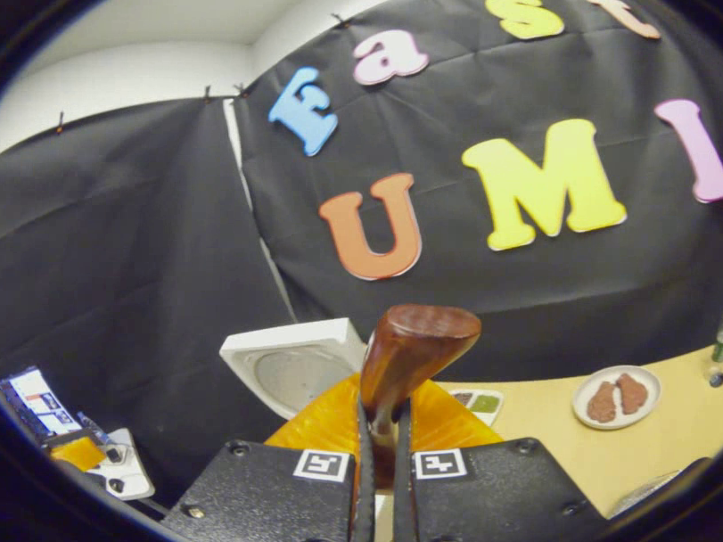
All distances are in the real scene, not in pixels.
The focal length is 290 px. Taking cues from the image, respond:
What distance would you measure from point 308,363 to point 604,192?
0.720 m

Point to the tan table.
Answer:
[680, 442]

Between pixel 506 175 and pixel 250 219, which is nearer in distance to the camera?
pixel 506 175

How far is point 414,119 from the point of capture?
0.670m

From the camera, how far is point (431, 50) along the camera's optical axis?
568 mm

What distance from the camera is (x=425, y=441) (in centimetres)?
7.9

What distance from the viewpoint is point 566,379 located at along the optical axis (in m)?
0.504

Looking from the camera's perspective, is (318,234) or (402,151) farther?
(318,234)

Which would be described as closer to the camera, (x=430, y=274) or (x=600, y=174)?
(x=600, y=174)

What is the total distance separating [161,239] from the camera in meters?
0.899

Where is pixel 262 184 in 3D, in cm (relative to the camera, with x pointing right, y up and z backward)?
(-40.0, 38.4, -105.0)

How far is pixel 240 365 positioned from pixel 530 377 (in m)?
0.721

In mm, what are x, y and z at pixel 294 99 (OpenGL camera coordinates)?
(-247, 678, -818)

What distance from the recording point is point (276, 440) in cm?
8.1

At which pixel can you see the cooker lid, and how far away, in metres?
[292,365], 0.385 metres

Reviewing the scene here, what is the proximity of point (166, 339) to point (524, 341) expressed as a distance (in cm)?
127.5

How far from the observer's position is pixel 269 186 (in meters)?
1.031

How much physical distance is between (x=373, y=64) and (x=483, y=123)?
0.415 metres

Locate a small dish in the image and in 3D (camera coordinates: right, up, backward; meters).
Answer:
(480, 403), at (0.274, -0.357, -0.565)

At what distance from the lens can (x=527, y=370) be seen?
25.49 inches
